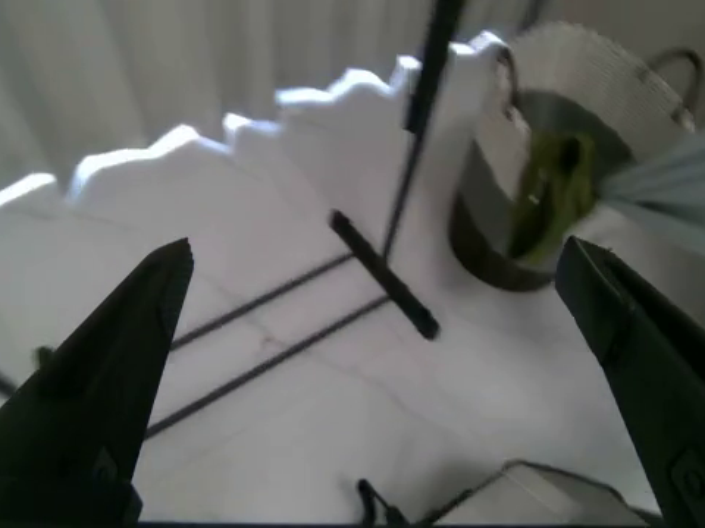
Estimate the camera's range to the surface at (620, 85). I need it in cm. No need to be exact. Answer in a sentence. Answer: From the viewpoint of this photo, the surface at (620, 85) is 100 centimetres away.
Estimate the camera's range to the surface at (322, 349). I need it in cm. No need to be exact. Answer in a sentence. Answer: From the viewpoint of this photo, the surface at (322, 349) is 103 centimetres away.
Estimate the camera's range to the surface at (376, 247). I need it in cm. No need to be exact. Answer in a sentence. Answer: From the viewpoint of this photo, the surface at (376, 247) is 121 centimetres away.
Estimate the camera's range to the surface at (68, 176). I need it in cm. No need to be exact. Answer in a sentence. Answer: From the viewpoint of this photo, the surface at (68, 176) is 117 centimetres away.
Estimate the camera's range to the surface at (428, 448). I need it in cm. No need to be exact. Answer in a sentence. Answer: From the viewpoint of this photo, the surface at (428, 448) is 94 centimetres away.
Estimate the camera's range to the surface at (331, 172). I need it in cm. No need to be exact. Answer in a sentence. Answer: From the viewpoint of this photo, the surface at (331, 172) is 134 centimetres away.
